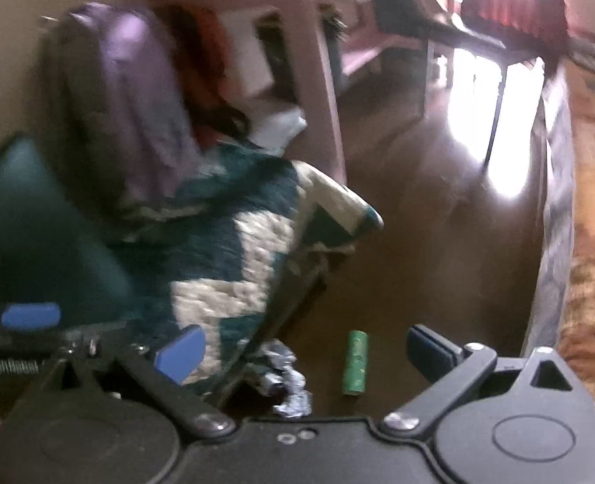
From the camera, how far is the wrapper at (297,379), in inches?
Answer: around 25.7 inches
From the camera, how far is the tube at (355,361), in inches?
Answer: around 25.4 inches
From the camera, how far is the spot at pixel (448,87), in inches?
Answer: around 51.9 inches
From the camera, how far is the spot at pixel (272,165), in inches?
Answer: around 22.1 inches
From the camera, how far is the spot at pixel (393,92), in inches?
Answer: around 53.1 inches
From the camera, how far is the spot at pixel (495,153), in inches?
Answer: around 39.3 inches
